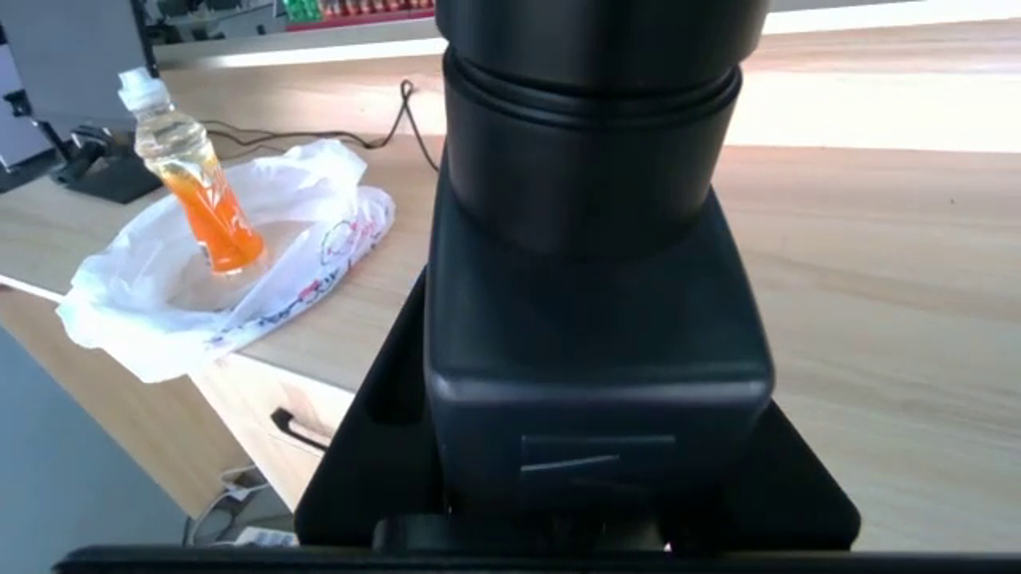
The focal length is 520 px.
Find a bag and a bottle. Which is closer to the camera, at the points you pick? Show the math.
Bag: pixel (133, 316), depth ≈ 44.5 cm
Bottle: pixel (176, 152), depth ≈ 49.8 cm
Comparison: 44.5 < 49.8
Closer to the camera: bag
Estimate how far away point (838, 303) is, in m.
0.39
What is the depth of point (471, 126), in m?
0.06
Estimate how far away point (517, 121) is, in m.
0.06
